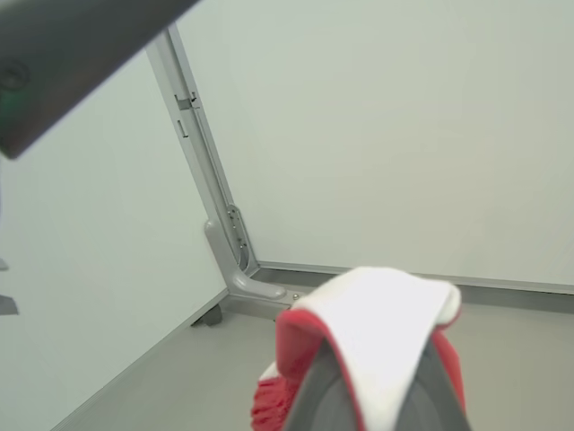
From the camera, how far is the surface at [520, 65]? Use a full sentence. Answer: The surface at [520, 65] is at a depth of 0.647 m.
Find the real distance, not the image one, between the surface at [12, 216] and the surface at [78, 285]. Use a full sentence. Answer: In the real scene, the surface at [12, 216] and the surface at [78, 285] are separated by 0.151 m, point to point.
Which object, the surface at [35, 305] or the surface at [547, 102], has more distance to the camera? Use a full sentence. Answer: Of the surface at [35, 305] and the surface at [547, 102], the more distant from the viewpoint is the surface at [35, 305].
